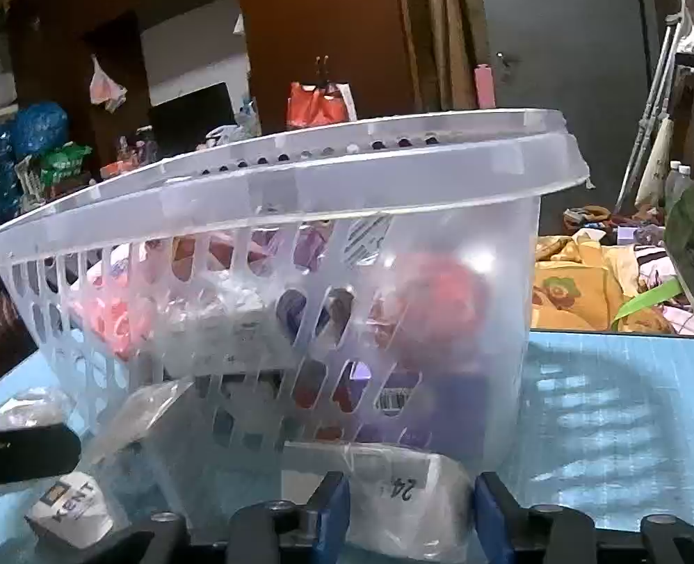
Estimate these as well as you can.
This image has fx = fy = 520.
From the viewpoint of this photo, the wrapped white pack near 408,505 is 123 mm away.
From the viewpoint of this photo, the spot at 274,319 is 173 mm away.
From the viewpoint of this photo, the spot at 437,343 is 158 mm away.
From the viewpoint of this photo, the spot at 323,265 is 155 mm away.
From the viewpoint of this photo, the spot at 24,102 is 3046 mm away.
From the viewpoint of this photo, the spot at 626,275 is 882 mm away.
